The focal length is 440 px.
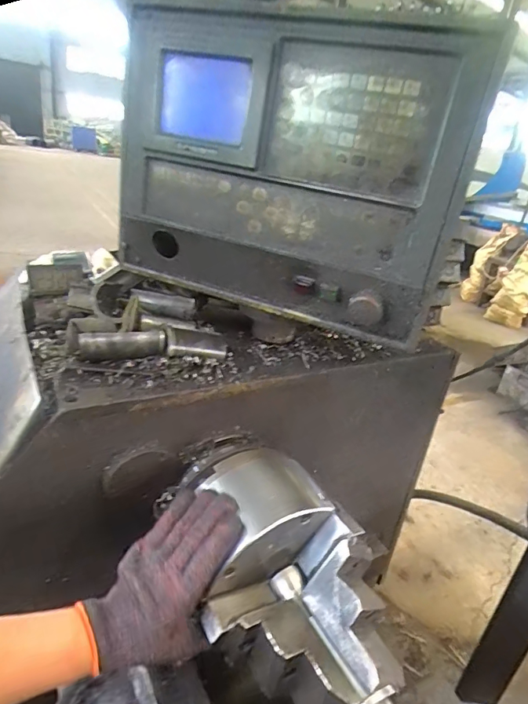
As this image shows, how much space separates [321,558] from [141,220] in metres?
0.478

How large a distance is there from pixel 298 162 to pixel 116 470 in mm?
433

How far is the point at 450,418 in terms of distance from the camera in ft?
8.894

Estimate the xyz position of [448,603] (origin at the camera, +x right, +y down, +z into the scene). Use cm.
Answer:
(68.0, 92.9, 165.8)

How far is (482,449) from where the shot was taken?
2.482 m

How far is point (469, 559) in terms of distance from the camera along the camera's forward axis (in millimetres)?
1791

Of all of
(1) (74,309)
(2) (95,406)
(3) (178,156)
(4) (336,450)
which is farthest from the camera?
(4) (336,450)

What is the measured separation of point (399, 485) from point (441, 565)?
1110 millimetres

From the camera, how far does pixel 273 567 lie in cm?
49.3

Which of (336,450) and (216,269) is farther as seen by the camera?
(336,450)

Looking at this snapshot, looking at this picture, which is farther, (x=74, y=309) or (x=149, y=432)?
(x=74, y=309)

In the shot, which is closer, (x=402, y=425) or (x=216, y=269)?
(x=216, y=269)

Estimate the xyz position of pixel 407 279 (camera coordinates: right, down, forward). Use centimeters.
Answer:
(16.5, -8.4, 50.9)

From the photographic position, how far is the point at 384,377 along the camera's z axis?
748mm

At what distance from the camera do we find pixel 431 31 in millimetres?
440

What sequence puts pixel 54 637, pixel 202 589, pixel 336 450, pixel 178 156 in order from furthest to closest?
pixel 336 450
pixel 178 156
pixel 202 589
pixel 54 637

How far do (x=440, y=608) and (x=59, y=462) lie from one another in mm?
1641

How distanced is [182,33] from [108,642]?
0.688 metres

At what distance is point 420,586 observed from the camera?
170.0 cm

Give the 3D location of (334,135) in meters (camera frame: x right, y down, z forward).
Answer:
(0.079, -0.244, 0.495)

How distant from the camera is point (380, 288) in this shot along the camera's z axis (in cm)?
52.1

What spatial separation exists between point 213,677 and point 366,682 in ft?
1.100

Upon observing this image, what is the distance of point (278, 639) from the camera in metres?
0.424
